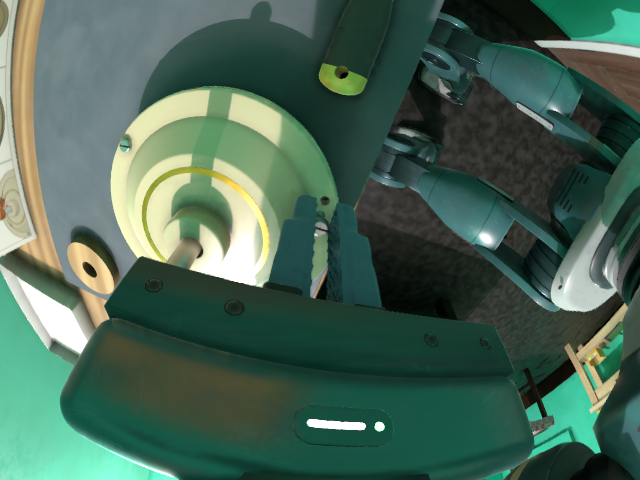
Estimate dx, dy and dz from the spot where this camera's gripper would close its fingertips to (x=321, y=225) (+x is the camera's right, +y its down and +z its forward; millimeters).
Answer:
(-1, 6, -1)

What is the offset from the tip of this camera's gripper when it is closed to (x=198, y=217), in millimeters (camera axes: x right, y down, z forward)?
(-76, 0, 4)

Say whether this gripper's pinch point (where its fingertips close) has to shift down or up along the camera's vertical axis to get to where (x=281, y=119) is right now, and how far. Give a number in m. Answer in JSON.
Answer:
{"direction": "up", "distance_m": 0.058}

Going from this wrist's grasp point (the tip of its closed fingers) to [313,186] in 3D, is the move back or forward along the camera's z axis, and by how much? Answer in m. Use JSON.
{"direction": "forward", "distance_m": 0.024}

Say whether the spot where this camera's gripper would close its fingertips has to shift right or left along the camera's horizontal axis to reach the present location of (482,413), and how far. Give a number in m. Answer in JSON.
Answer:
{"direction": "right", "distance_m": 0.037}

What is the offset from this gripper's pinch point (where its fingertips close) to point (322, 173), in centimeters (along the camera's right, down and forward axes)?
(0.0, -2.9, 1.9)

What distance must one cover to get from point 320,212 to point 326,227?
1.5cm

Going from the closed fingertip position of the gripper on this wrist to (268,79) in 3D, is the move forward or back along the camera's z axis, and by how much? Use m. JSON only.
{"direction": "forward", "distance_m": 0.026}

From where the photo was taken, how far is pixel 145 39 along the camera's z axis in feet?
0.490

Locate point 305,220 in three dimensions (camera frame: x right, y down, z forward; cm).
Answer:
(-0.6, -0.9, 12.1)

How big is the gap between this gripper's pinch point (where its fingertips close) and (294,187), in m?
0.033

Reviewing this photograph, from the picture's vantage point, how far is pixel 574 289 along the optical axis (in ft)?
0.853

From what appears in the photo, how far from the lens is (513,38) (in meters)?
0.653

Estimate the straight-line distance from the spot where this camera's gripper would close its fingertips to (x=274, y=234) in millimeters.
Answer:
42

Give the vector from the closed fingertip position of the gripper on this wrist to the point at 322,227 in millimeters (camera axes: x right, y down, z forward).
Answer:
(0, 7, -1)

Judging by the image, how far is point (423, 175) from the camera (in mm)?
477

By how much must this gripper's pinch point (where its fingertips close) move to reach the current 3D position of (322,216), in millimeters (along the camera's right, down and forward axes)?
(0, 0, 7)

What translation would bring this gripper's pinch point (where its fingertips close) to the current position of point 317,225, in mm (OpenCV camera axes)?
(-3, 6, -1)
